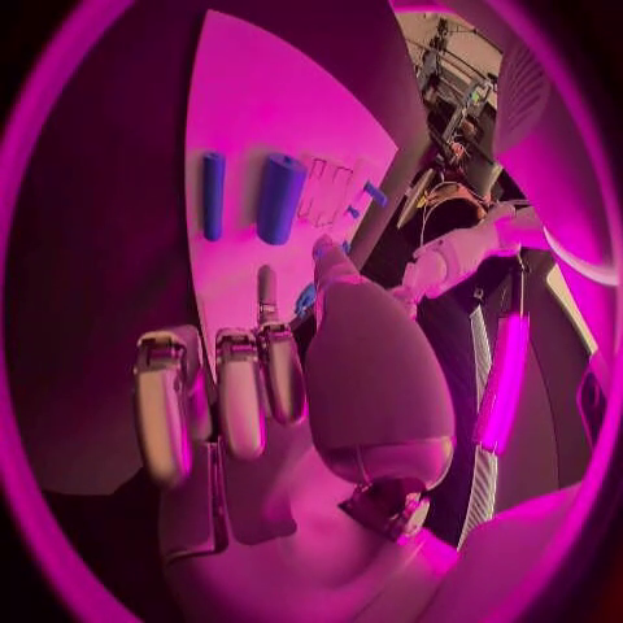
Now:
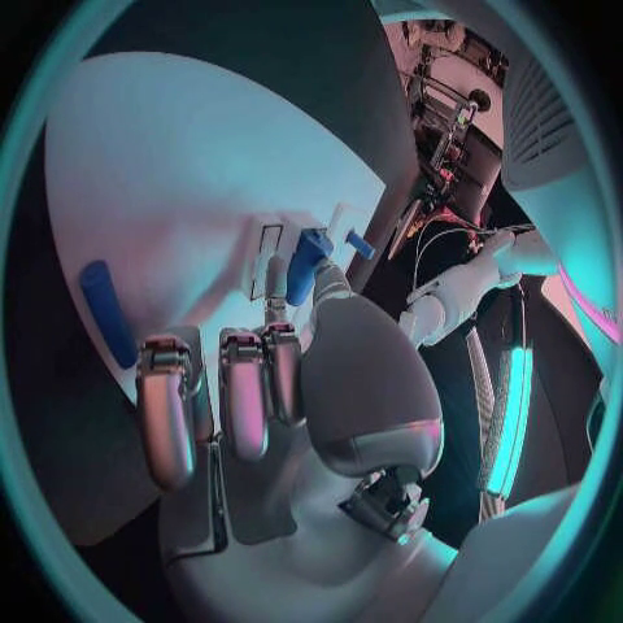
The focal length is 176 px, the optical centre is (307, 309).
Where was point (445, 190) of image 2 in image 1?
[454, 160]
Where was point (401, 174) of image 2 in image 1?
[412, 139]
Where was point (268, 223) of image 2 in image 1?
[315, 157]
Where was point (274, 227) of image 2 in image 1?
[318, 161]
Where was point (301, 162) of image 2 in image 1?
[336, 120]
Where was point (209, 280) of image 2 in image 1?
hidden
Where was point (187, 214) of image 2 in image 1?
[267, 140]
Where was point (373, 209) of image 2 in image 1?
[385, 166]
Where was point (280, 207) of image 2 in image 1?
[321, 149]
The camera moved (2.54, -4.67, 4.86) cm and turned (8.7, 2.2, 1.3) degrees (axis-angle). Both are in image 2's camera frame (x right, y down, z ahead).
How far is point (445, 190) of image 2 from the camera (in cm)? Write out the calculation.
Same point in image 1: (454, 160)
Lens distortion: too large to triangulate
Depth by eye ≈ 43.6 cm
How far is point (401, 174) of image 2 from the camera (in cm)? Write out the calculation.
Same point in image 1: (412, 139)
Lens distortion: too large to triangulate
Depth by eye ≈ 31.8 cm
